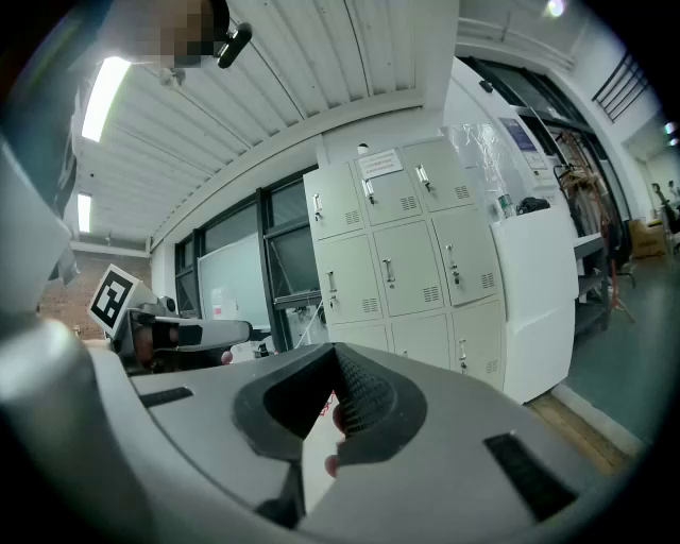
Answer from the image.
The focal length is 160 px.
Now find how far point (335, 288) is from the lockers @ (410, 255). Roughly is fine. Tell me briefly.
Looks like 41 centimeters.

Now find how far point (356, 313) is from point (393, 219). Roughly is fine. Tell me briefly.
Looks like 50 centimeters.

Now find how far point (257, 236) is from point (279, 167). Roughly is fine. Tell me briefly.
Looks like 93 centimeters.

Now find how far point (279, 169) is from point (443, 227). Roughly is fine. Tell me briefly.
Looks like 191 centimeters.

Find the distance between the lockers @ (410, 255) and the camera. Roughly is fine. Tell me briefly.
It's about 71 centimeters away.

